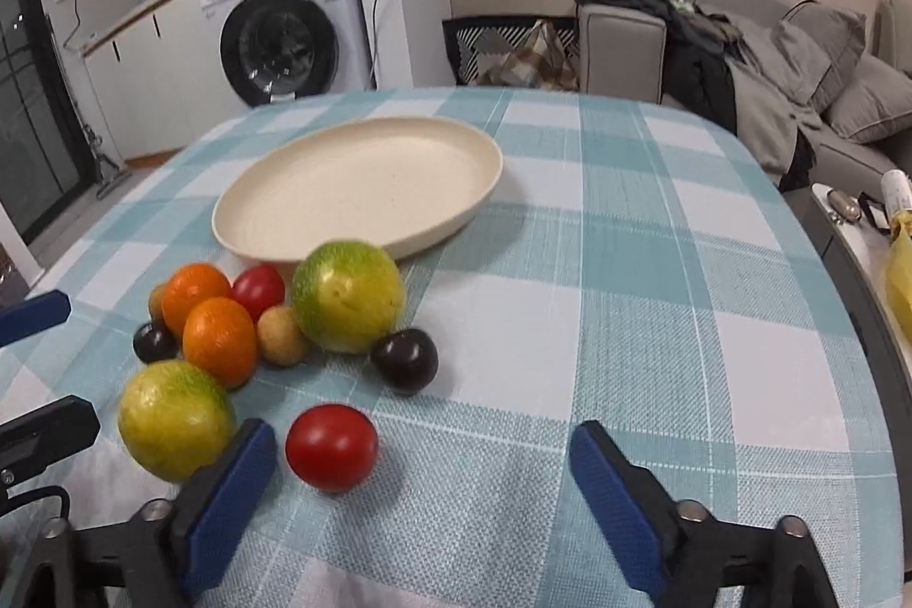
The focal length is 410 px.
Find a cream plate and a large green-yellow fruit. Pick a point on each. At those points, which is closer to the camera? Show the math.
Cream plate: pixel (401, 184), depth ≈ 27.7 cm
Large green-yellow fruit: pixel (349, 295), depth ≈ 14.6 cm
Compare the depths: 14.6 < 27.7
Answer: large green-yellow fruit
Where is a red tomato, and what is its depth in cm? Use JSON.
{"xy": [331, 446], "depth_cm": 12.3}
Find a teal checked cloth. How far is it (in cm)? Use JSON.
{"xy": [635, 281], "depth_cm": 19.3}
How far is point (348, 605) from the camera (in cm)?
10.9
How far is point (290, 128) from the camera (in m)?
0.426
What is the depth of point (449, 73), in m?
1.430
